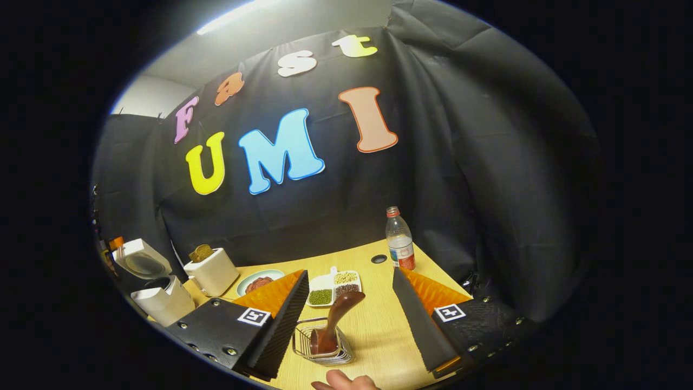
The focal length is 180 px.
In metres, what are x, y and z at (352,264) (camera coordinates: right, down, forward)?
(0.017, 0.257, 0.559)

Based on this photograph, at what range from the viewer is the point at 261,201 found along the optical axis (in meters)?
0.660

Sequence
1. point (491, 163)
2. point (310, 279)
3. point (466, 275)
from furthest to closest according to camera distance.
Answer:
point (466, 275), point (310, 279), point (491, 163)

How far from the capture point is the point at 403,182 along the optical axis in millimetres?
630

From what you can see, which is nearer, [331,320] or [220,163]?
[331,320]

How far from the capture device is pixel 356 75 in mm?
562

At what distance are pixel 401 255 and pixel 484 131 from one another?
1.549 ft

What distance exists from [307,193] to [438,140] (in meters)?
0.542

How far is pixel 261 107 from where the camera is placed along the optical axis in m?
0.606

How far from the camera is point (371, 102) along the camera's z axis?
565 mm

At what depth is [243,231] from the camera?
0.683m

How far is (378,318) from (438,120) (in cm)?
71.4

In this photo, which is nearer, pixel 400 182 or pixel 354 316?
pixel 354 316

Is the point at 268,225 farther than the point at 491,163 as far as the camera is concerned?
Yes

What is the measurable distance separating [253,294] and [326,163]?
22.44 inches

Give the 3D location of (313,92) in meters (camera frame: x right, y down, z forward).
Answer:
(-0.142, -0.495, 0.585)

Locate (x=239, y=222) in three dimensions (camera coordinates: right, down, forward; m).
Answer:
(-0.497, 0.126, 0.678)

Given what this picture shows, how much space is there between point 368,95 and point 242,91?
633 mm

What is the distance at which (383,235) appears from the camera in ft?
2.220

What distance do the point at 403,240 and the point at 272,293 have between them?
1.095 feet

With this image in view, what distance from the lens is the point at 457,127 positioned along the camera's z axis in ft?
1.495

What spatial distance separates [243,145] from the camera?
0.631m

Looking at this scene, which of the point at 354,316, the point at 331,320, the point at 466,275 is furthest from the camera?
the point at 466,275
